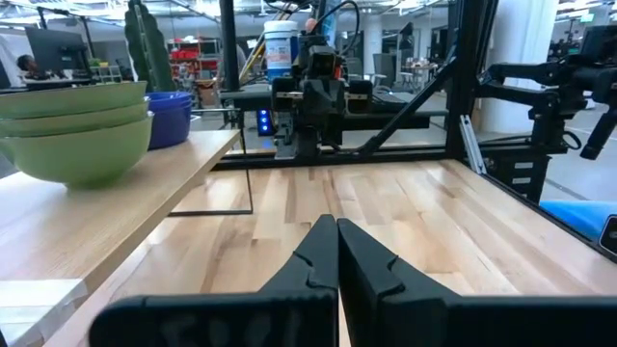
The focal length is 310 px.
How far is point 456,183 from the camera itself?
0.603 meters

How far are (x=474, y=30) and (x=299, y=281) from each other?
773mm

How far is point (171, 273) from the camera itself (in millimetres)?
395

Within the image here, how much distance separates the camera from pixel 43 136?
0.238 m

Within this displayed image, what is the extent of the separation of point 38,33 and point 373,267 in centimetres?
388.2

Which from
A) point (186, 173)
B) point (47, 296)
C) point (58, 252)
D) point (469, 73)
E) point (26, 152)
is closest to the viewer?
point (47, 296)

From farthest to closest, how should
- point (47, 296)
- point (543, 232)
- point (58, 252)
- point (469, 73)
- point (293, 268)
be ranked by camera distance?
point (469, 73) → point (543, 232) → point (58, 252) → point (47, 296) → point (293, 268)

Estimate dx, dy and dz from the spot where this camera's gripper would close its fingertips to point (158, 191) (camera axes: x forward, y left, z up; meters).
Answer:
(0.161, 0.143, 0.006)

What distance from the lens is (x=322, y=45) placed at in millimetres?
617

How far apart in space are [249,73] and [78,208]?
994 mm

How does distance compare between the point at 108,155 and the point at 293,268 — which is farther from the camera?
the point at 108,155

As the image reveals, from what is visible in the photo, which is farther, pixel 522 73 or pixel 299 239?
pixel 522 73

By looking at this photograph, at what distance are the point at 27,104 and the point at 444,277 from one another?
42.7 centimetres

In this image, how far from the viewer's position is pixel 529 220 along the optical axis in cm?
46.2

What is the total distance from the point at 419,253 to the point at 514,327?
1.291ft

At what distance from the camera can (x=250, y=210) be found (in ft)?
1.772

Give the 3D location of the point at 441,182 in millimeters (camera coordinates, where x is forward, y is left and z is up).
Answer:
(612, -255, -11)

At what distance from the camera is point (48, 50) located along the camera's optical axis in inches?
112.19

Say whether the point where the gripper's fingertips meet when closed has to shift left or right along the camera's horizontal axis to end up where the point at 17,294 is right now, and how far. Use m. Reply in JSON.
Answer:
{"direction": "left", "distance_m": 0.157}

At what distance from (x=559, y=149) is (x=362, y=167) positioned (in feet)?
1.514

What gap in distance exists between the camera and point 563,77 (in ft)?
2.205

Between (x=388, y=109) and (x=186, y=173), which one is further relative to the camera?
(x=388, y=109)

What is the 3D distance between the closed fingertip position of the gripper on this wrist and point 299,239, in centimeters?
35.3

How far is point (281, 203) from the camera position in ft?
1.845

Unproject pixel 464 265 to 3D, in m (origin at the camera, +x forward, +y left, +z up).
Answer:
(0.379, -0.187, -0.108)

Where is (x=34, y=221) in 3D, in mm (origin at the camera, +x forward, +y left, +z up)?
(227, 203, -33)

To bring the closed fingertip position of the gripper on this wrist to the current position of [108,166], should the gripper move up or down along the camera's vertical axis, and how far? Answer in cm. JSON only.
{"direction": "up", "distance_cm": 2.8}
